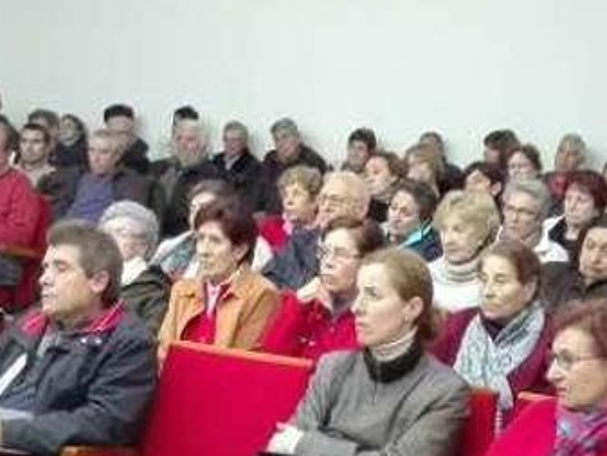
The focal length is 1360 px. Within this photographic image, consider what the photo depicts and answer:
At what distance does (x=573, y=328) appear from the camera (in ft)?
8.61

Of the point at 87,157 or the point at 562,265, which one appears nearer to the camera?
the point at 562,265

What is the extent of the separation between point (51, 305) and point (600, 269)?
165 cm

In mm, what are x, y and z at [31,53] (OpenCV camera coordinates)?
(-1987, -1274, 10037)

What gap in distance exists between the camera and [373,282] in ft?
9.84

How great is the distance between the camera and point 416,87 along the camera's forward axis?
343 inches

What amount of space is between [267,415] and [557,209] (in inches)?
169

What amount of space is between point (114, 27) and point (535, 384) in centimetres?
686

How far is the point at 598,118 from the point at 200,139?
251 cm

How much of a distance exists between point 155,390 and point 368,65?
230 inches

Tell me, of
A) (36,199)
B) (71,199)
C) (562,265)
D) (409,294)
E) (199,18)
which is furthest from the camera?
(199,18)

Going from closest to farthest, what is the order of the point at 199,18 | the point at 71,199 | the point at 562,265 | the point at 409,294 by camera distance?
the point at 409,294, the point at 562,265, the point at 71,199, the point at 199,18

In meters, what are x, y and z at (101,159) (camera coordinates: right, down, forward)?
(-1.11, -0.37, 7.52)

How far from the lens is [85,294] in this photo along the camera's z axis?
10.8ft

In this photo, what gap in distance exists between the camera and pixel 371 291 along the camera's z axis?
2.99 meters

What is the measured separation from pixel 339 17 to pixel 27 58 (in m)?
2.53

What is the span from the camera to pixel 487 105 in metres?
8.47

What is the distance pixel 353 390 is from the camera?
3.02 m

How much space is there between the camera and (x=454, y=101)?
28.1ft

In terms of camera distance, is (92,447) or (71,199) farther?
(71,199)

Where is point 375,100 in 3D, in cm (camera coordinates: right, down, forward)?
(47, -83, 884)

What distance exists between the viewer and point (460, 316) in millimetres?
3764
